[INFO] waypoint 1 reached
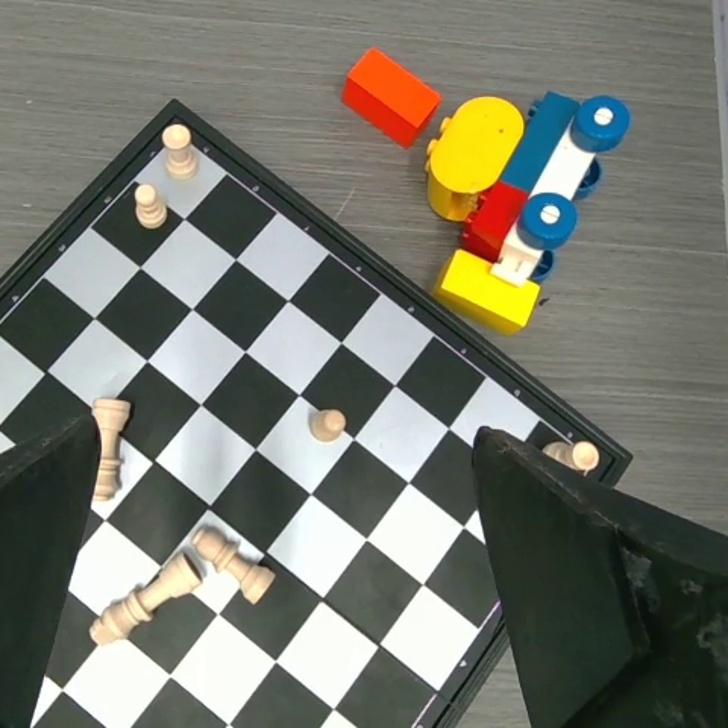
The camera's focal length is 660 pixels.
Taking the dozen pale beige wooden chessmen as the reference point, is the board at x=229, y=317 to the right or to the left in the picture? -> Right
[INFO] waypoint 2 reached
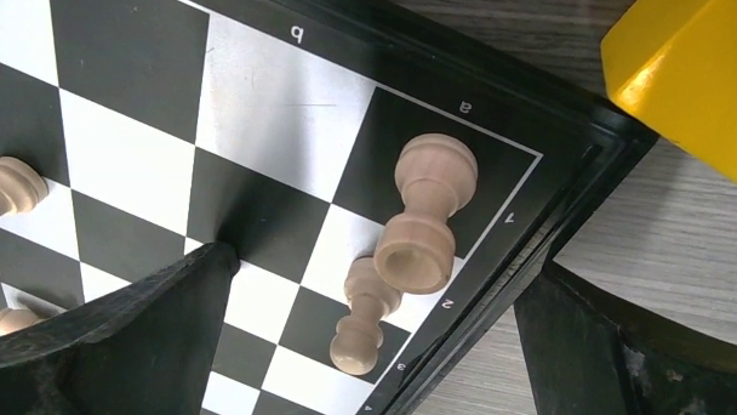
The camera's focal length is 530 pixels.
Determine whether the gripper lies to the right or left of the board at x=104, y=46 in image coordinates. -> Right
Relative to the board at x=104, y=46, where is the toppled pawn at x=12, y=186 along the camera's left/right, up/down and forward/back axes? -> Left 4 cm, down 3 cm, forward 3 cm
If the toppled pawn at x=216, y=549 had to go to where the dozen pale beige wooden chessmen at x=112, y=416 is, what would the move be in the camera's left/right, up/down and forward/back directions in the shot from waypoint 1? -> Left 5 cm, up 6 cm, forward 0 cm
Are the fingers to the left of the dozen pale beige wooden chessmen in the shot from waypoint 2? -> Yes
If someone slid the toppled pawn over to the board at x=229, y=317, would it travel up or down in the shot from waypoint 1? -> Up
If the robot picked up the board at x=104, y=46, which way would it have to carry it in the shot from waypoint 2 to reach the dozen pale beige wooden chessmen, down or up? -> Down
